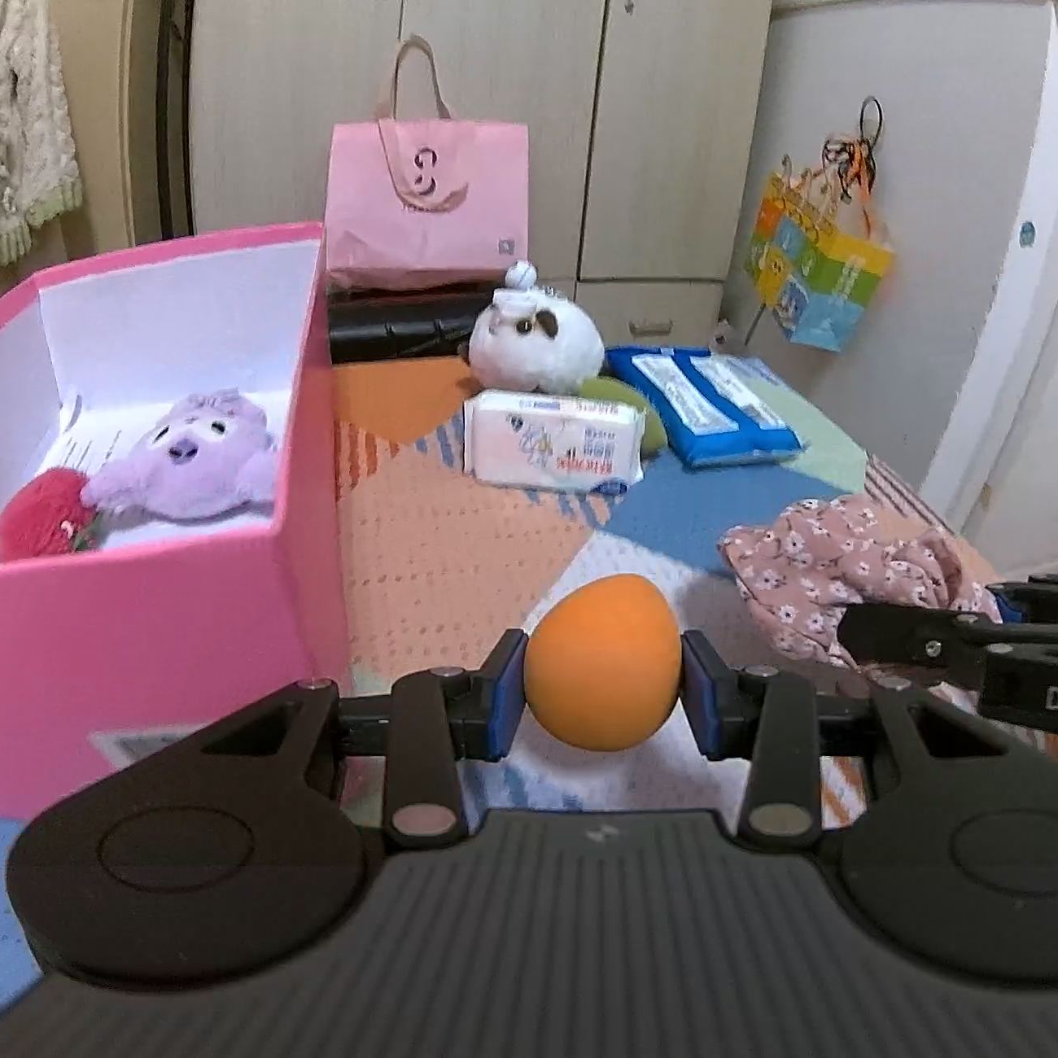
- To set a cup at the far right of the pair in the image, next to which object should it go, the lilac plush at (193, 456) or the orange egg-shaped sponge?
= the orange egg-shaped sponge
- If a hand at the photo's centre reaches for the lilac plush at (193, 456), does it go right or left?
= left
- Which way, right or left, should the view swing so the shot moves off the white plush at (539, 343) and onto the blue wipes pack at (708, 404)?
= right
